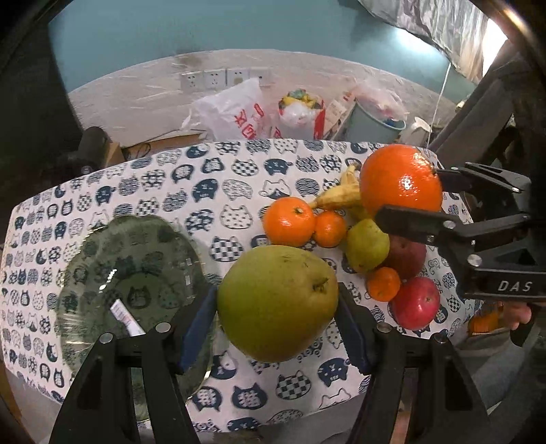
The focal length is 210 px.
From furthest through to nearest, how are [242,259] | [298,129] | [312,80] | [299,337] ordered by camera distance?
[312,80], [298,129], [242,259], [299,337]

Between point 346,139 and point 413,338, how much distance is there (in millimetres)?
951

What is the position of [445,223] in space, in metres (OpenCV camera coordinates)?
(0.085, 0.000, 0.078)

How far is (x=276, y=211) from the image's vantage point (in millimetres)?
244

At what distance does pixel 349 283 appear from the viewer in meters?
0.27

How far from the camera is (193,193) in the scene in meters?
0.28

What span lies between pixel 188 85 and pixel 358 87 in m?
0.66

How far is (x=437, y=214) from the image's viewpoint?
0.09 meters

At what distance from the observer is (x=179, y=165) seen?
305 mm

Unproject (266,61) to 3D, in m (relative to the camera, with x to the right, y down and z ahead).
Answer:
(-0.023, -0.593, 0.611)

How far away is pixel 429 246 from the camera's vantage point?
1.061ft

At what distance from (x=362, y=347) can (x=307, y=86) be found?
90.8 cm

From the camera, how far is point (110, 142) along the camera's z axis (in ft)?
2.27

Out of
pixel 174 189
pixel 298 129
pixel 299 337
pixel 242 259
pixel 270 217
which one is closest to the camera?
pixel 299 337

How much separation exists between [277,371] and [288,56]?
883 millimetres

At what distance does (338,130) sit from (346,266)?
2.318 ft

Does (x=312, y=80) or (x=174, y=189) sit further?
(x=312, y=80)

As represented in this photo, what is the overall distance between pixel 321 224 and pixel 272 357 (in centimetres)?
19.9

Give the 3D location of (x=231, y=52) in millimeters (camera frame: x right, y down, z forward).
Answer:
(-142, -599, 554)

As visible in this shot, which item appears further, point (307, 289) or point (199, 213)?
point (199, 213)

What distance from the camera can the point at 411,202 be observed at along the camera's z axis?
4.19 inches

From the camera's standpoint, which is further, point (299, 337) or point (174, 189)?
point (174, 189)

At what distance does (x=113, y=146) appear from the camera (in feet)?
2.23
